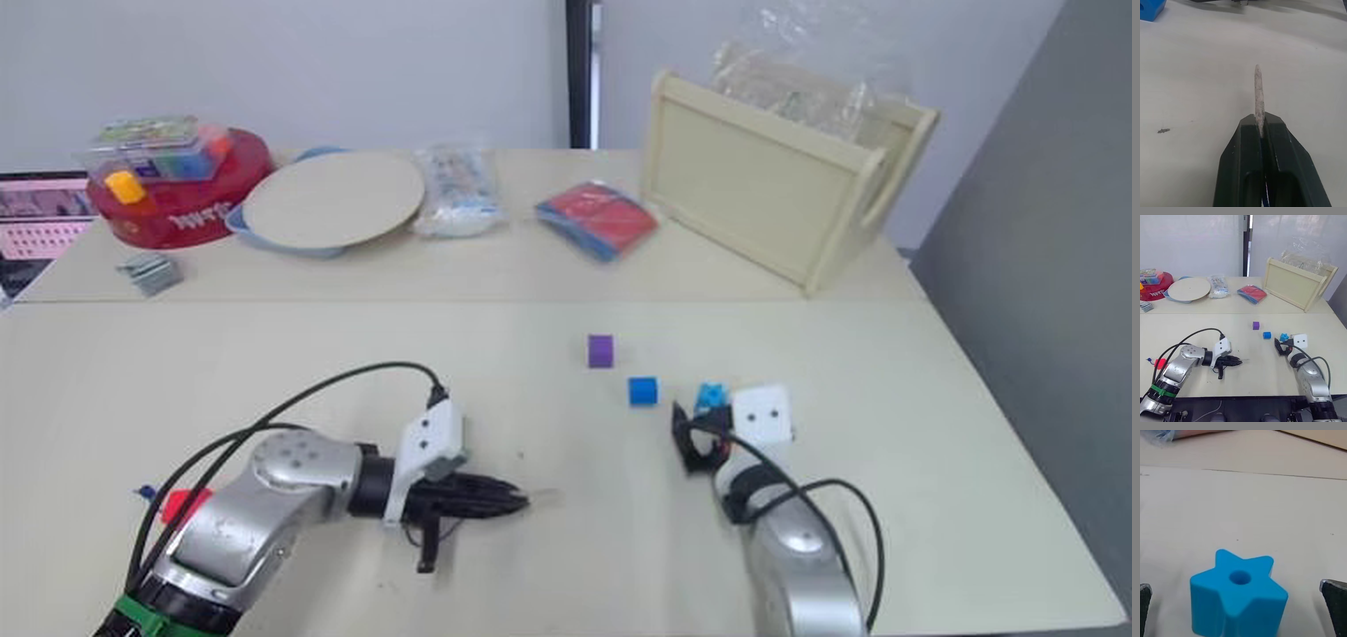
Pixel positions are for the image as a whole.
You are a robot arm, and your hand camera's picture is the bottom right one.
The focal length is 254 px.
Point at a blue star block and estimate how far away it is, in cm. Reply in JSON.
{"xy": [1237, 605], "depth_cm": 8.6}
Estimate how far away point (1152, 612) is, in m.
0.116
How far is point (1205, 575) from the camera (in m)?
0.097
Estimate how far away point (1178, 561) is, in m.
0.142
